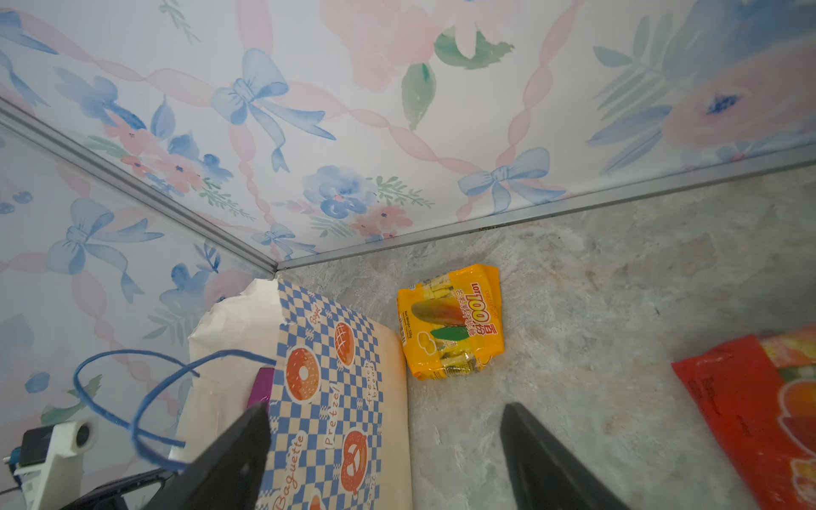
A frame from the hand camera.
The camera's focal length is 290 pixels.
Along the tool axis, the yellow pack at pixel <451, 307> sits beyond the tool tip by 30.5cm.
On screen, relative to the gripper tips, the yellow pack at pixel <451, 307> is higher.
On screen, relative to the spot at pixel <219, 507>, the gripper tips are higher.
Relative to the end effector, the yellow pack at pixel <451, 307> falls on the right.
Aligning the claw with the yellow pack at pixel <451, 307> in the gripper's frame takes 9.3cm right and 18.0cm down.
